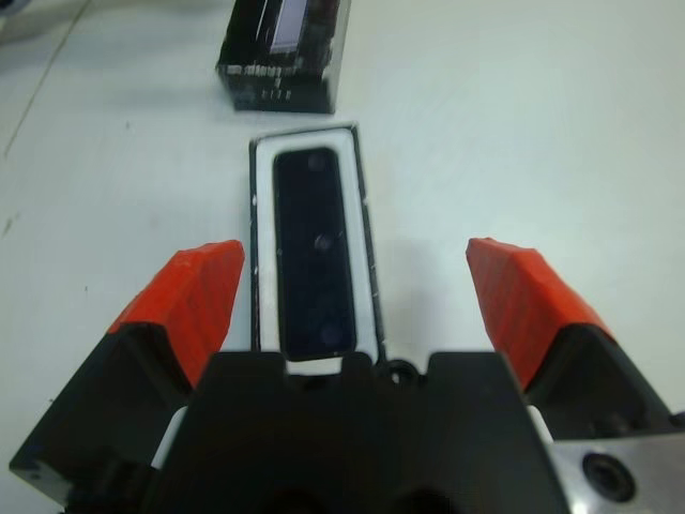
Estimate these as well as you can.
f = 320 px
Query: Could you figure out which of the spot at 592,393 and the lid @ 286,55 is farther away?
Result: The lid @ 286,55.
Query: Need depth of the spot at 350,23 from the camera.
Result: About 7 in.
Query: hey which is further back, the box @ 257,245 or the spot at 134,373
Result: The box @ 257,245.
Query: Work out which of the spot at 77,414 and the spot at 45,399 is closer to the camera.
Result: The spot at 77,414.
